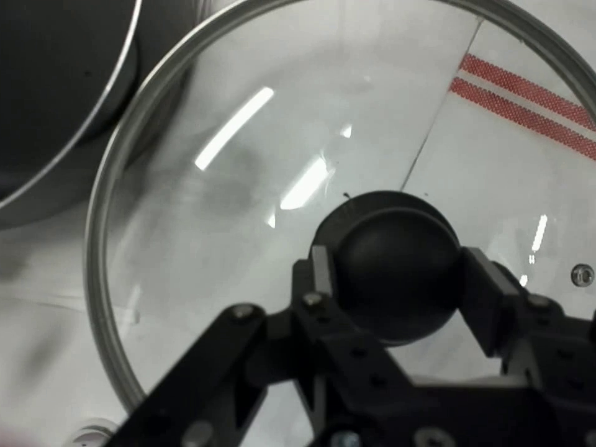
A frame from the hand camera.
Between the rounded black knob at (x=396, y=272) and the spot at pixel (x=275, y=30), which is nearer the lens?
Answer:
The rounded black knob at (x=396, y=272)
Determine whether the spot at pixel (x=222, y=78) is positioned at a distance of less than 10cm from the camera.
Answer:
No
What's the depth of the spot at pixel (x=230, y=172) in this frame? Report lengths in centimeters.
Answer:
28.1cm
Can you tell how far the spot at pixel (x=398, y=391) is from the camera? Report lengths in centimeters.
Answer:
8.5cm
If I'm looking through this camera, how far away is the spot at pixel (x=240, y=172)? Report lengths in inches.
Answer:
11.1in
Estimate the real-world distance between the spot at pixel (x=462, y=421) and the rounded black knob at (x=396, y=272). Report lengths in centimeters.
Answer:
7.3cm
